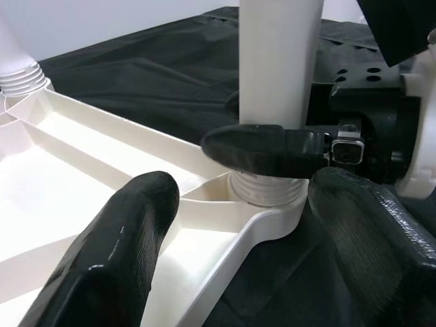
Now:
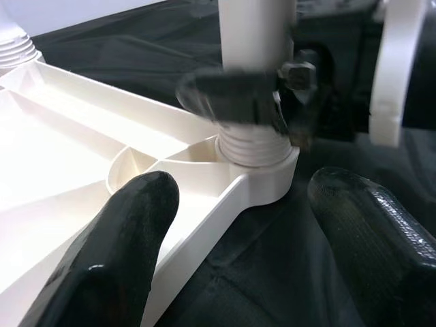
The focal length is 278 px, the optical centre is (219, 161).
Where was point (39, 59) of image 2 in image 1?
[48, 87]
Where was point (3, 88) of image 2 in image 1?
[16, 118]
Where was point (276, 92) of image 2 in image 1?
moved
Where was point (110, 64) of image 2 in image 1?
[123, 90]
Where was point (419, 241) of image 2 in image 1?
on the gripper
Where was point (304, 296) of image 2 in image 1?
out of view
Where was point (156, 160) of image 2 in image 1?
hidden
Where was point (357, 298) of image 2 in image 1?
on the gripper
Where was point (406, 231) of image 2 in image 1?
on the gripper
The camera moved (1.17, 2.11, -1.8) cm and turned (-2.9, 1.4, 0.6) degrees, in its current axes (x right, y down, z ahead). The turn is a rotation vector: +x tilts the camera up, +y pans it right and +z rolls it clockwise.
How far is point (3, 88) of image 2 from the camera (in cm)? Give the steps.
Same point in image 1: (16, 118)
Lens distortion: small
Corrected for the turn = (16, 118) rotated by (2.9, -1.4, -0.6) degrees = (3, 105)
Parallax in y = 105 − 88 = 17 px
Pixels from centre = 105 − 161 = -56 px
Depth = (focal length × move down − pixels from centre × move ahead) / parallax = (278 × 2.11 − (-56) × (-1.8)) / 17 = (586.58 − 100.8) / 17 = 485.78 / 17 = 28.6 cm
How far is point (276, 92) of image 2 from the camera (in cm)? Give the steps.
Same point in image 1: it moved, so can't triangulate
Depth by eye ≈ 10.4 cm
